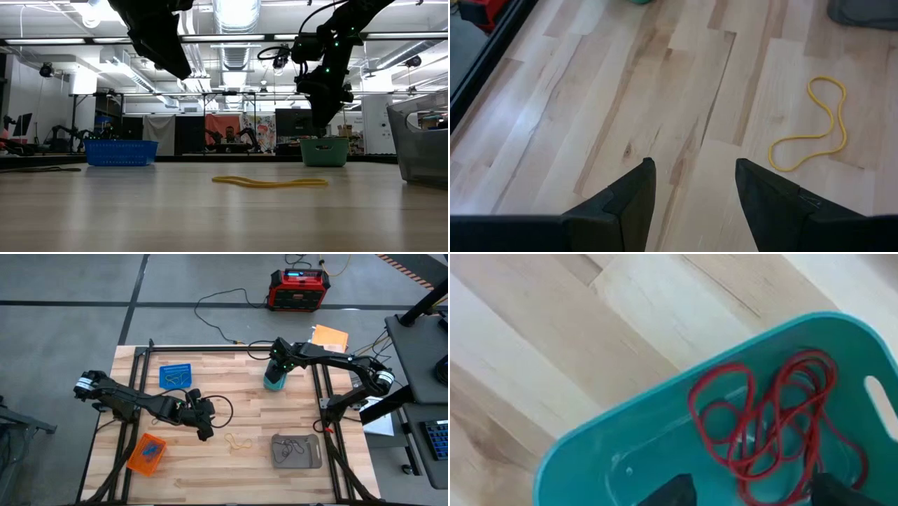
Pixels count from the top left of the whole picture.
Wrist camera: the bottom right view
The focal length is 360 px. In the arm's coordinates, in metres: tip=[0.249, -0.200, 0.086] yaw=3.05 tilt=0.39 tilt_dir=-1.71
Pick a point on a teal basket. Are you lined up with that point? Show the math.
Teal basket: at (594, 483)
Spot straight below the gripper: (741, 468)
Offset right in the image ≈ -0.077 m
Offset up in the image ≈ -0.007 m
Image right, in the arm's axes = (cos(yaw), sin(yaw)) = (cos(3.05), sin(3.05)) = (-0.996, 0.091)
Image up, in the arm's axes = (-sin(yaw), cos(yaw)) = (-0.091, -0.996)
Move = offset right × image right + offset up × image up = -0.077 × (-0.996, 0.091) + (-0.007) × (-0.091, -0.996) = (0.077, 0.000) m
Goal = tip + move = (0.249, -0.200) + (0.077, 0.000) = (0.326, -0.200) m
Distance to move = √(0.077² + 0.000²) = 0.077 m
Lined up (within 0.02 m)? 0.077 ≥ 0.02, so no
